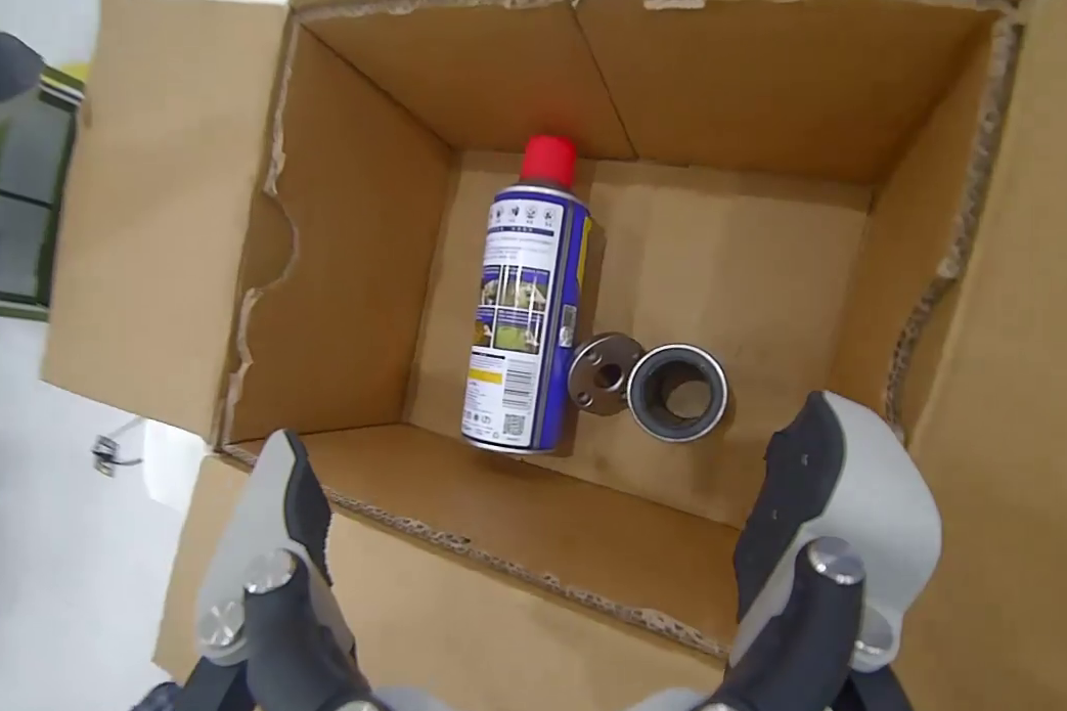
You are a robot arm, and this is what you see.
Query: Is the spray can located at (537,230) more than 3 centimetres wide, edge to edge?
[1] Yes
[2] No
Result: 1
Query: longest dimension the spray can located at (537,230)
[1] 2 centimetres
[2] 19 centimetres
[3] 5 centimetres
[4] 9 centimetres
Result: 2
